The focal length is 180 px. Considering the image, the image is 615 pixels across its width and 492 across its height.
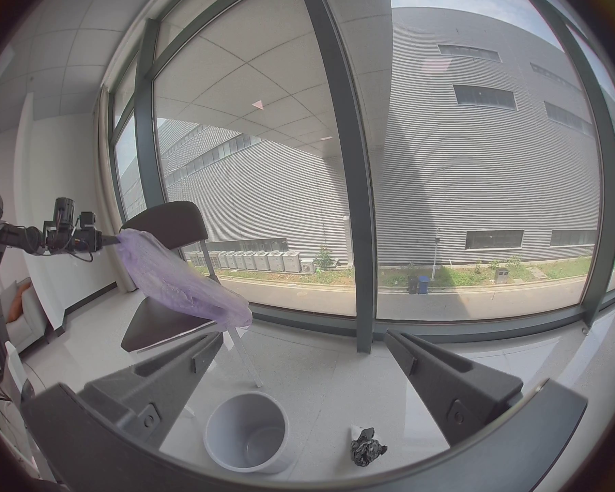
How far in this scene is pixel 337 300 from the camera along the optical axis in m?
0.848

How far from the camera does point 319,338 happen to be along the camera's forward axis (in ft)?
2.738

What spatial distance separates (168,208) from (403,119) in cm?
97.8

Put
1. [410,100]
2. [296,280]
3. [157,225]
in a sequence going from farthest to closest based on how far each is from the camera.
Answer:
1. [296,280]
2. [157,225]
3. [410,100]

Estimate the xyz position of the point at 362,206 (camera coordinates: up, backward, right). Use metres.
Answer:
(0.116, -0.511, 0.165)

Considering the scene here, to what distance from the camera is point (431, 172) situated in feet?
1.681

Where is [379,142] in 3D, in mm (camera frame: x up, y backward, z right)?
(357, -537, 251)

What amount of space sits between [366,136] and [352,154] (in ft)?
0.393

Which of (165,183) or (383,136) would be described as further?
(165,183)

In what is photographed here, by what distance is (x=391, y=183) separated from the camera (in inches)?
22.89

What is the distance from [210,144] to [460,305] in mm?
1490

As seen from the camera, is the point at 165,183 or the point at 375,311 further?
the point at 165,183

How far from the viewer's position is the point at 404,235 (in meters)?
0.627

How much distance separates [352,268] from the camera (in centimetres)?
76.0

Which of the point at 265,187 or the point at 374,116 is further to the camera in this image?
the point at 265,187

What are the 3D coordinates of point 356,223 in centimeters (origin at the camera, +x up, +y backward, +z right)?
(6.9, -53.8, 15.2)

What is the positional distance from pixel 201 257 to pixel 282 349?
86.3 cm

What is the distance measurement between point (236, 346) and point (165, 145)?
144.1 centimetres

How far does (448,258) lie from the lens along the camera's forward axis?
0.580 meters

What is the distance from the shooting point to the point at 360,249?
559 mm

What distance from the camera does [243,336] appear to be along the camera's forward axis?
91.8cm

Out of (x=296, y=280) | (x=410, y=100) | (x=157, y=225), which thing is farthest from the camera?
(x=296, y=280)

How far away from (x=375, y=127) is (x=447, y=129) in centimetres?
25.2
